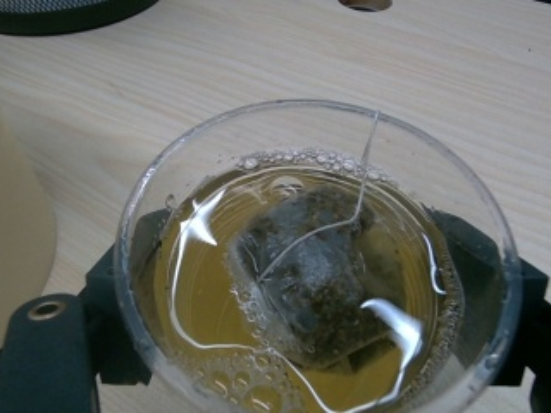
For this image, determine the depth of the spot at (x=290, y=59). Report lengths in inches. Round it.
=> 11 inches
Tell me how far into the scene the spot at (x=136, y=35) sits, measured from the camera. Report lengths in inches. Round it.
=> 11 inches
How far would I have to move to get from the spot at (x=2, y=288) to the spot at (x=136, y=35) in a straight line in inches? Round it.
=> 9 inches
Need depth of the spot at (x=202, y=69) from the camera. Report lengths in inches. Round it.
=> 10 inches
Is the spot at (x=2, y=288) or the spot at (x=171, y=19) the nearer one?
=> the spot at (x=2, y=288)
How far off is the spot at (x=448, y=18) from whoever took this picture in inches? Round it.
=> 13 inches
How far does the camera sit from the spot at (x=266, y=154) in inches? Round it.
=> 5 inches
